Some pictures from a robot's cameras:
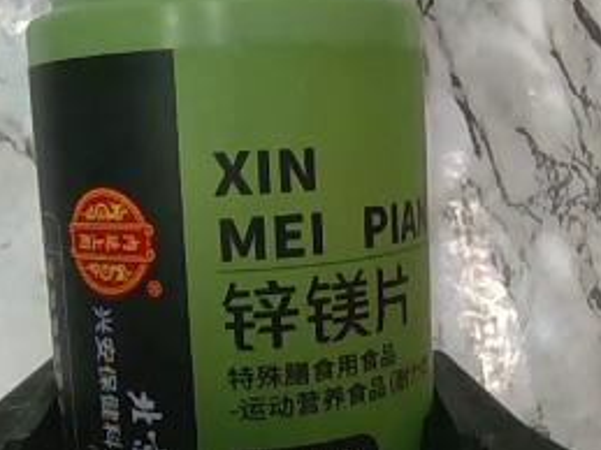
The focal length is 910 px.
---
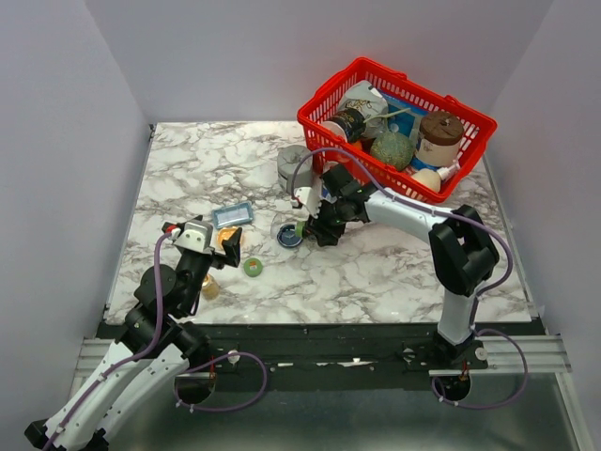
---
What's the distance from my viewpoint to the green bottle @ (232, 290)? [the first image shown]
About 9.5 centimeters

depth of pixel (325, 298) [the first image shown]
About 9.8 centimeters

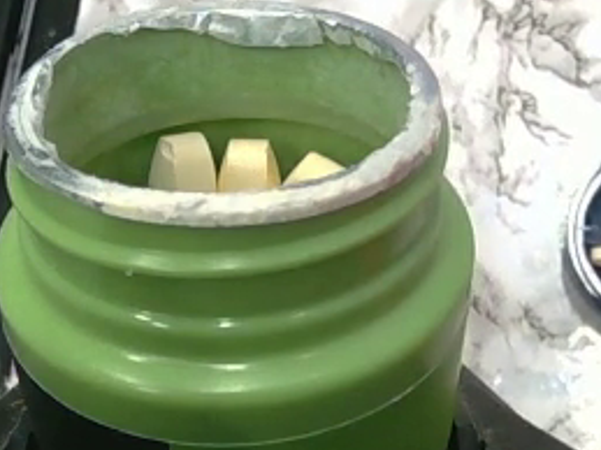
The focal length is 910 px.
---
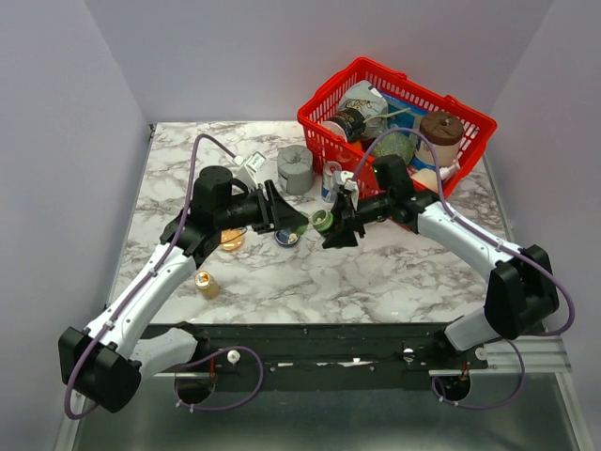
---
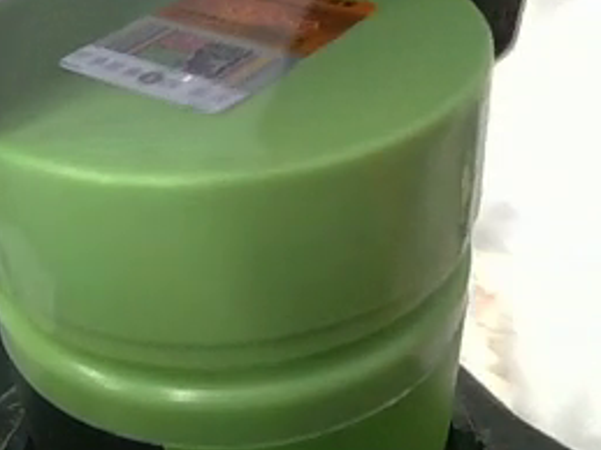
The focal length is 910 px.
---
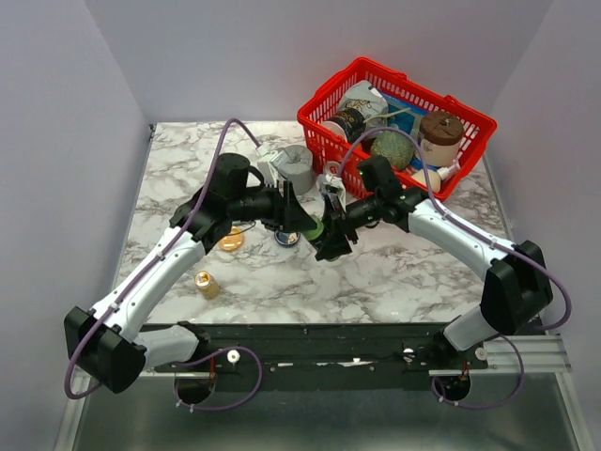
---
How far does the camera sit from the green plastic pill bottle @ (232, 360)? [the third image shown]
About 7.6 centimeters

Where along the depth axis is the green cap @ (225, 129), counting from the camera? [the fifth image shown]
About 6.8 centimeters

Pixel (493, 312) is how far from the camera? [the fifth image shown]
About 33.8 centimeters

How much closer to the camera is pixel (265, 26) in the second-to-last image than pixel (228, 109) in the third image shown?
2.4 centimeters

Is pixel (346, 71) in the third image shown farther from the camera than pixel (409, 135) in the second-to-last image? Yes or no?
Yes

